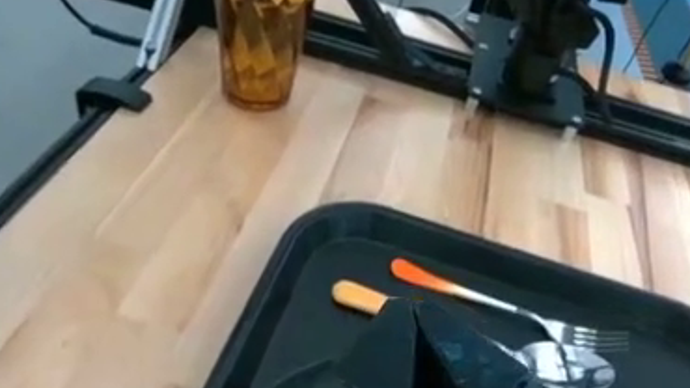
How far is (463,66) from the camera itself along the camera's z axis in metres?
0.686

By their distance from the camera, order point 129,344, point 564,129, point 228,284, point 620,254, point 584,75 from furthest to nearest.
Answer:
point 584,75, point 564,129, point 620,254, point 228,284, point 129,344

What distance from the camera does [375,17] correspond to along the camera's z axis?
63.3cm

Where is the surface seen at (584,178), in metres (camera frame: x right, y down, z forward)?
(0.238, -0.016, 0.594)

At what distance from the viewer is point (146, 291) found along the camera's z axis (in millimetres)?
404

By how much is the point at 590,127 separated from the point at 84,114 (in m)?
0.509

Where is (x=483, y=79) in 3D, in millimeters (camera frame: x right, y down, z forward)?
(151, -123, 654)

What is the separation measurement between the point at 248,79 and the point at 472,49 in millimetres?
303

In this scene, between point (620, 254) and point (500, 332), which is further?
point (620, 254)

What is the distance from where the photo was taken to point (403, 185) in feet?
1.764

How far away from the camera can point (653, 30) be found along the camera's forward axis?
9.572ft

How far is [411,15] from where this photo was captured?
30.69 inches

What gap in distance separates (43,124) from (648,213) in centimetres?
164.6

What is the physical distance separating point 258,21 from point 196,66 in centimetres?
12.5

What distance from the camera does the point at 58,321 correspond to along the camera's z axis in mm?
376

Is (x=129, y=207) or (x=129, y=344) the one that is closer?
(x=129, y=344)

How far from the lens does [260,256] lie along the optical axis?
1.463 ft
